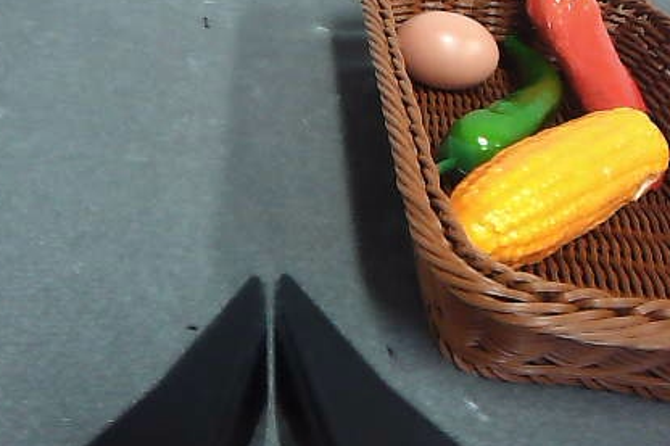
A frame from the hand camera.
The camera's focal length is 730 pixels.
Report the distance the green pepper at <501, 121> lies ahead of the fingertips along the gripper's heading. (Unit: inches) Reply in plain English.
For the fingertips to be even with the green pepper at <501, 121>, the arm must advance 9 in.
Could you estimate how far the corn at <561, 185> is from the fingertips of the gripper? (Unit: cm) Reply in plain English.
Measured from the fingertips, the corn at <561, 185> is 20 cm away.
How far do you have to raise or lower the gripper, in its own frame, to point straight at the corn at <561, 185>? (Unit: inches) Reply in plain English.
The up/down offset of the corn at <561, 185> from the tool axis, in the end effector's frame, is 2 in down.
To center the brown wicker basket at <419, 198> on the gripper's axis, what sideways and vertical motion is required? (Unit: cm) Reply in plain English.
In the end effector's frame, pointing the fingers straight at the brown wicker basket at <419, 198> calls for a shift of 5 cm right and 4 cm down.
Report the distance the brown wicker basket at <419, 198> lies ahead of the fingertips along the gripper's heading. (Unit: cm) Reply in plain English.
In the pointing direction, the distance still to close between the jaws and the brown wicker basket at <419, 198> is 12 cm.
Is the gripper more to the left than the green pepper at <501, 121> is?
Yes
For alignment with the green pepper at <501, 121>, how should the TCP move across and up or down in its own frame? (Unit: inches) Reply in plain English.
The in-plane displacement from the gripper axis to the green pepper at <501, 121> amounts to 4 in right and 2 in down.
